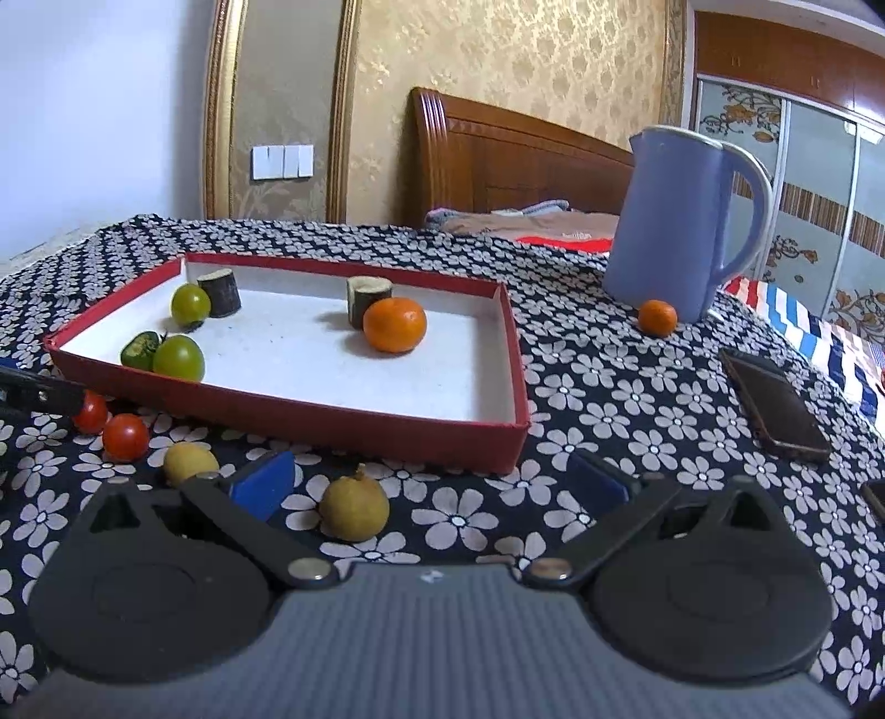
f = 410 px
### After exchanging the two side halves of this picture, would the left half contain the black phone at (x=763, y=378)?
Yes

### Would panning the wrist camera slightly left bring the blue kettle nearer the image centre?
No

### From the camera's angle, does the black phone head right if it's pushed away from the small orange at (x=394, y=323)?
Yes

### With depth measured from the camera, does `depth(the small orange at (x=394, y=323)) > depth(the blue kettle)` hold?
No

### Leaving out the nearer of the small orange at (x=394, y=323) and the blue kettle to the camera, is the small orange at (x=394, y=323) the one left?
No

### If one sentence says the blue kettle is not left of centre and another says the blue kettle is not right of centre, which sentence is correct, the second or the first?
The first

